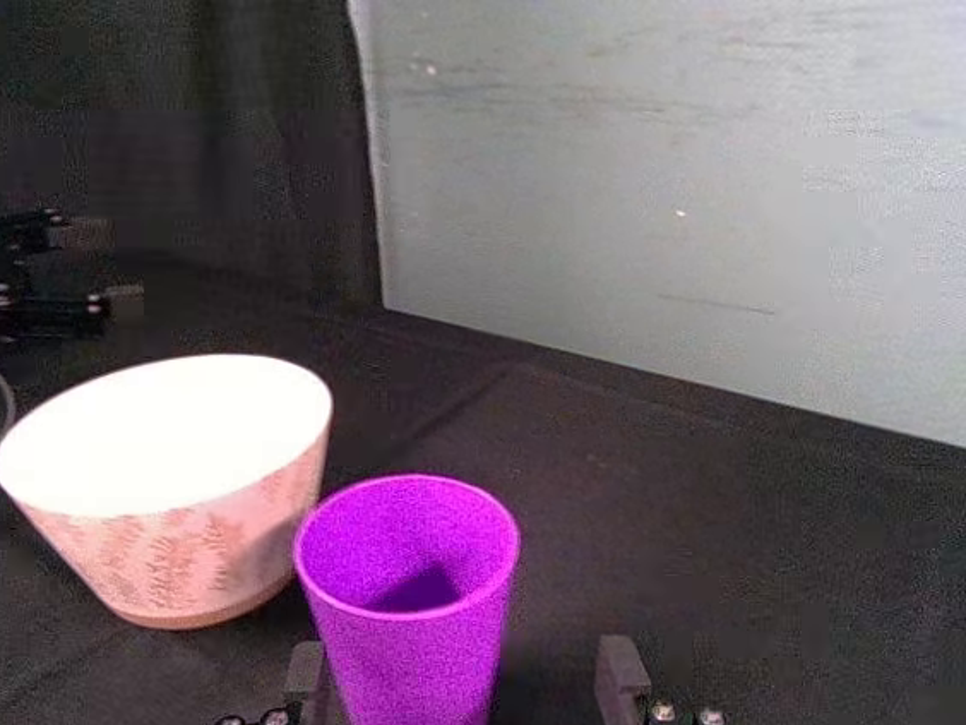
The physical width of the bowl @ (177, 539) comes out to 10.8 cm.
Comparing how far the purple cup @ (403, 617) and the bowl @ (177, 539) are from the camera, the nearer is the purple cup.
